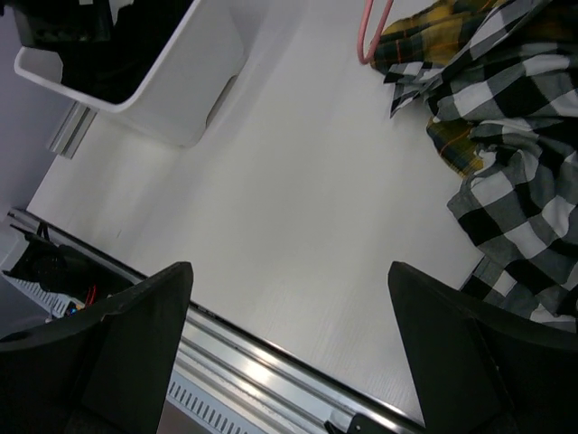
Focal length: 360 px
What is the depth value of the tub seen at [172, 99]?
54.1 cm

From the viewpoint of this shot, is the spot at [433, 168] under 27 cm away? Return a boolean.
false

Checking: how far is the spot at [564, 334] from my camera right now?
7.3 cm

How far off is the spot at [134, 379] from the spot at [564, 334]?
10.6 cm

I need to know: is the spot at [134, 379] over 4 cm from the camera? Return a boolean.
true

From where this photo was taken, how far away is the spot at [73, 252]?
62.5 cm

